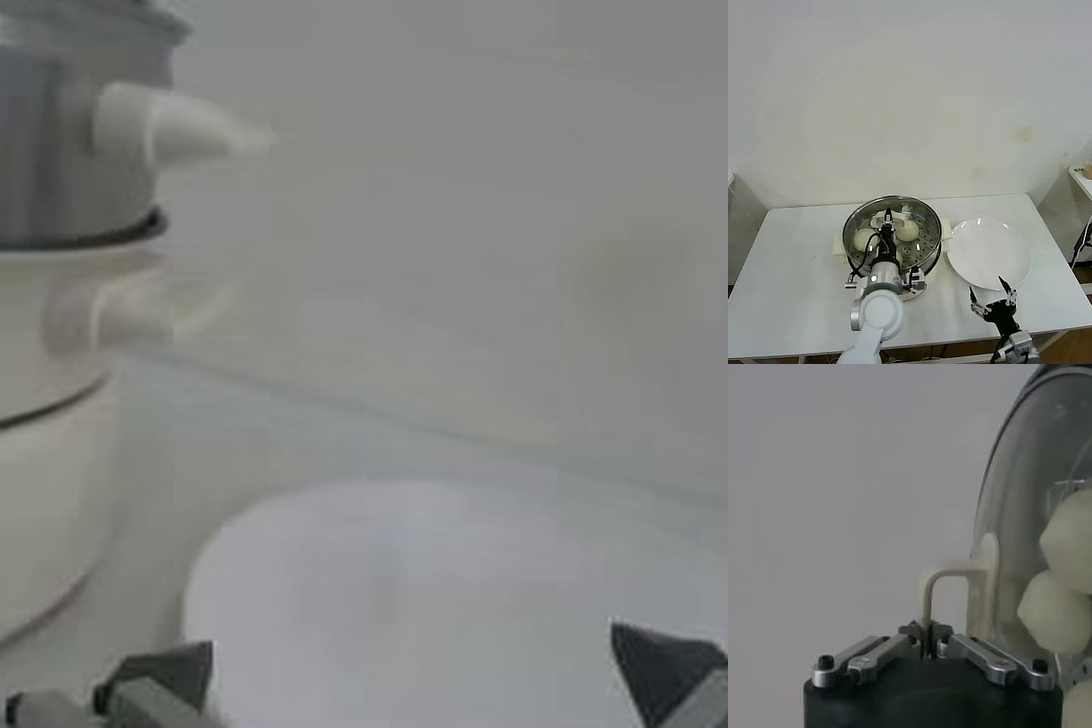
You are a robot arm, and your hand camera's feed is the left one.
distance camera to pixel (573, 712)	38.7cm
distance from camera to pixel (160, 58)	33.9cm
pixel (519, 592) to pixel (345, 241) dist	30.2cm
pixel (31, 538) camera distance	34.1cm
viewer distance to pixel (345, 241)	69.0cm
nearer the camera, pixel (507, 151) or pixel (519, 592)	pixel (519, 592)
